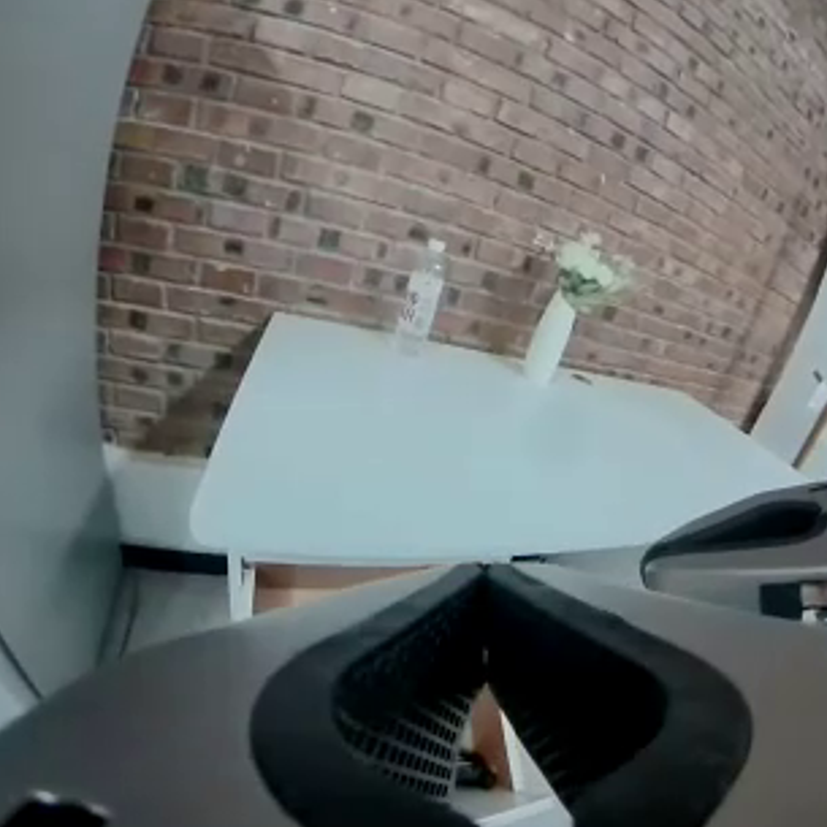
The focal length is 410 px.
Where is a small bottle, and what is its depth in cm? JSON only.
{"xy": [427, 283], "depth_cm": 74.0}
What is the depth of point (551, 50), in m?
0.742
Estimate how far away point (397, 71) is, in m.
0.675
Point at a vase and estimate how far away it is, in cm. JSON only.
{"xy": [554, 326], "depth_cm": 85.0}
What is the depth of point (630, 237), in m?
1.001
